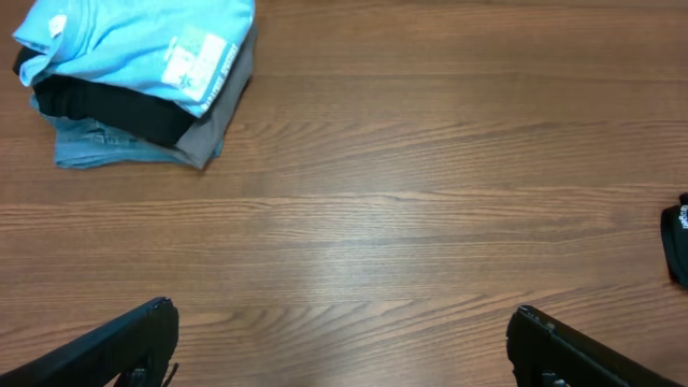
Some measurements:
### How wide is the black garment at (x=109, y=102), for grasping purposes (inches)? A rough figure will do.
2 inches

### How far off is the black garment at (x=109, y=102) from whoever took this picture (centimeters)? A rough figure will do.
43 centimeters

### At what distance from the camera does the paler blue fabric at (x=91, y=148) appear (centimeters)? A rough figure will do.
49 centimeters

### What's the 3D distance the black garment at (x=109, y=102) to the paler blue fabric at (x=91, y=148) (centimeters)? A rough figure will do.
10 centimeters

